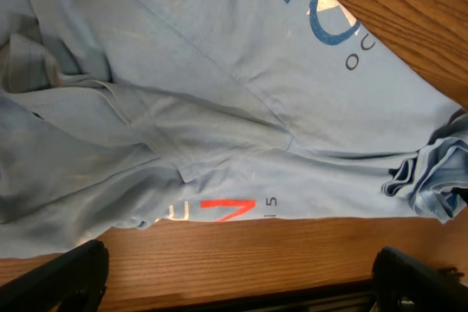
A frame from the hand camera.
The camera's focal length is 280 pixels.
Measure how far the cloth at x=200, y=109 is from the gripper's fingertips. Answer in centimetres. 13.7 cm.
